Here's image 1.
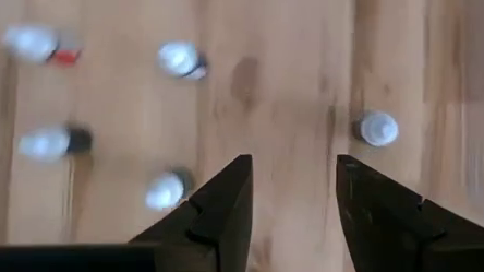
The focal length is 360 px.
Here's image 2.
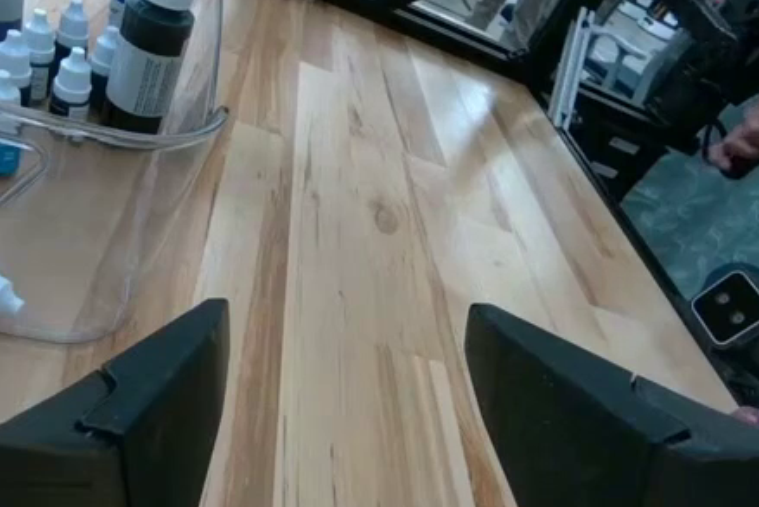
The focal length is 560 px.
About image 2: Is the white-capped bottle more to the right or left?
Left
